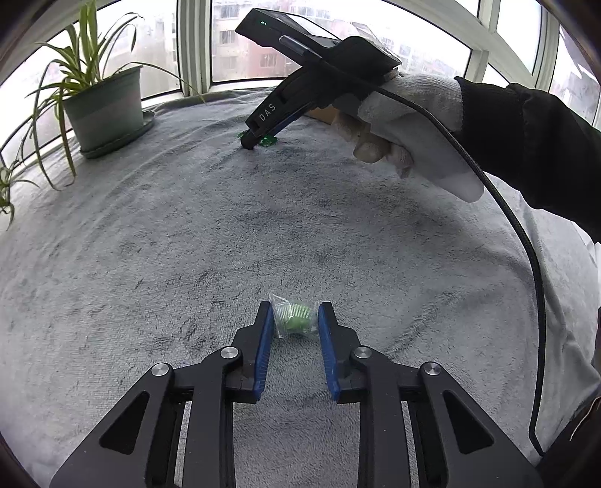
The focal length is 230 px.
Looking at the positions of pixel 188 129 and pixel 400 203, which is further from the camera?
pixel 188 129

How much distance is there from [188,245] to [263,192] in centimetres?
7.7

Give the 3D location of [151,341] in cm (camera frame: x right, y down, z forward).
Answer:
(-8.3, 5.3, 10.5)

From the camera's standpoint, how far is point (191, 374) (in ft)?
0.22

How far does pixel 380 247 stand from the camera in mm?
163

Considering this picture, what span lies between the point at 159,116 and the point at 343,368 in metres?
0.47

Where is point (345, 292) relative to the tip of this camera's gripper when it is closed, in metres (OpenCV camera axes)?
(0.030, -0.008, 0.007)

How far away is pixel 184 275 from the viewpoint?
0.14 meters

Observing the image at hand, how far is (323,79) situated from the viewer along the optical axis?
0.415ft

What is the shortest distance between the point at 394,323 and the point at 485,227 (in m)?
0.19

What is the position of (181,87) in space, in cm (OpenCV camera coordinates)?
(-24.6, -34.9, 35.9)

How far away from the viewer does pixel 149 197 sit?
179 mm

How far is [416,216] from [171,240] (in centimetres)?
20.6

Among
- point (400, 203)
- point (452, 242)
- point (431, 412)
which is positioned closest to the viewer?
point (431, 412)

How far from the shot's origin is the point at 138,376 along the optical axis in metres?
0.09

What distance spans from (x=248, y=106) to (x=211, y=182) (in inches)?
9.46

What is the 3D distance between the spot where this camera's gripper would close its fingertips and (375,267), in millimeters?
62

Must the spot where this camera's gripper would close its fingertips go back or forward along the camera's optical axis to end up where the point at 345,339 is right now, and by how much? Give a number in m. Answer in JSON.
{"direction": "back", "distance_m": 0.044}

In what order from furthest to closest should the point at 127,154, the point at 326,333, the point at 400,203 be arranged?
the point at 127,154 → the point at 400,203 → the point at 326,333

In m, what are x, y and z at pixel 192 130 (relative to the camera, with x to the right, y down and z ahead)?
(-0.146, -0.167, 0.269)

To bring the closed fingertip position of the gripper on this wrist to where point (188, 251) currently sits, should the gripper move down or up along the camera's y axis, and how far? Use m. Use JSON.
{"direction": "up", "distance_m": 0.033}

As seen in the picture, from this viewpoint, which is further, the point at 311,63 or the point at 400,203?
the point at 400,203

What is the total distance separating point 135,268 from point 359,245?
161 mm

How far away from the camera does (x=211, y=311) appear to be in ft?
0.40

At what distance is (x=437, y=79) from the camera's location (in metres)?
0.11

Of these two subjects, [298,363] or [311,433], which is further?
[298,363]

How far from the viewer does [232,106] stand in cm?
34.0
